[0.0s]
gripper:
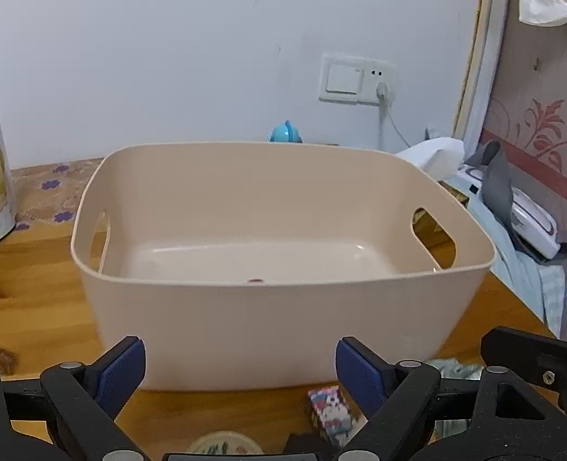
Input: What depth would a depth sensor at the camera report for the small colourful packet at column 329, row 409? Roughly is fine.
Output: 249 mm
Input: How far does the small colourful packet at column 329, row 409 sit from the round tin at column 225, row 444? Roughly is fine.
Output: 74 mm
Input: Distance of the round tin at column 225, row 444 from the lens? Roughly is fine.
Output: 220 mm
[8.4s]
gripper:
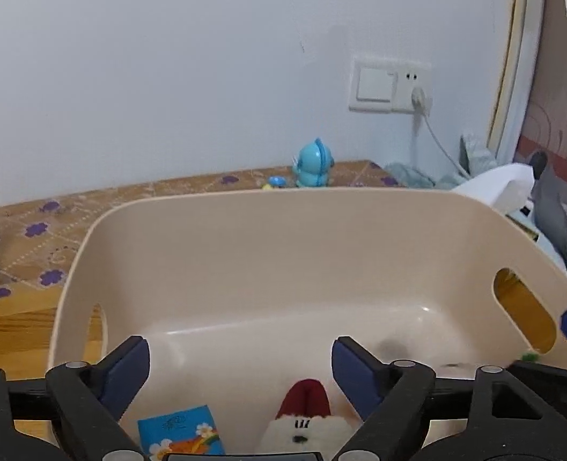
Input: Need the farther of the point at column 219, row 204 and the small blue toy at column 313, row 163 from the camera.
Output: The small blue toy at column 313, row 163
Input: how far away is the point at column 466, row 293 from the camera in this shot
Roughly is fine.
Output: 320 mm
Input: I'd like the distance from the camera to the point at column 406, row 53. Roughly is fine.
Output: 604 mm
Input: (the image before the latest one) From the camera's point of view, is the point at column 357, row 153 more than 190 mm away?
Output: Yes
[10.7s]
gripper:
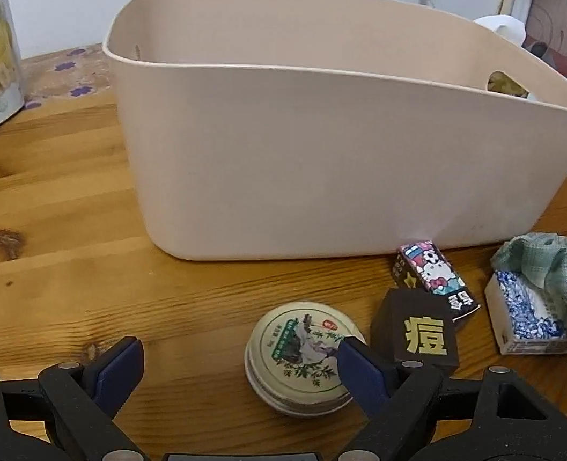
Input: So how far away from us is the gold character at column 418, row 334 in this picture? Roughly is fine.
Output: 165 mm
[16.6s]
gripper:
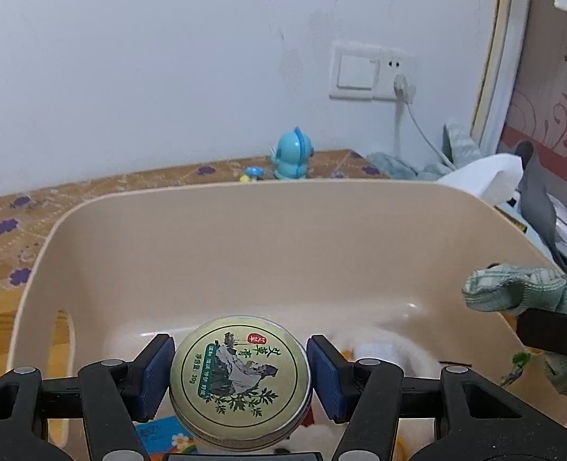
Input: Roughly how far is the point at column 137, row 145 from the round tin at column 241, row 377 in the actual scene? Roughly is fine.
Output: 444 mm
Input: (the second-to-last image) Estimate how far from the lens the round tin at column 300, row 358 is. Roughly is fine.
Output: 162 mm
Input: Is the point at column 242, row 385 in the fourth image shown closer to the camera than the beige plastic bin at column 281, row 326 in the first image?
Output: Yes
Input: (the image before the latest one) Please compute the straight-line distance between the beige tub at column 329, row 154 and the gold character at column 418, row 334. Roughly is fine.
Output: 86 mm
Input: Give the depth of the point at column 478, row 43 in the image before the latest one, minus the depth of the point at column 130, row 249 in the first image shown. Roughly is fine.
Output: -72 mm
